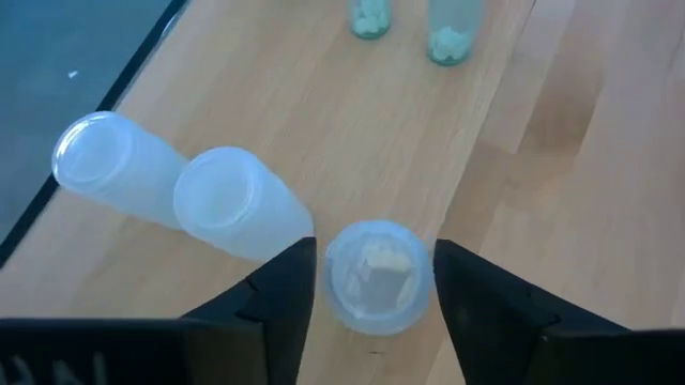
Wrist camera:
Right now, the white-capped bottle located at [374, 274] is 17mm from the gripper tips.
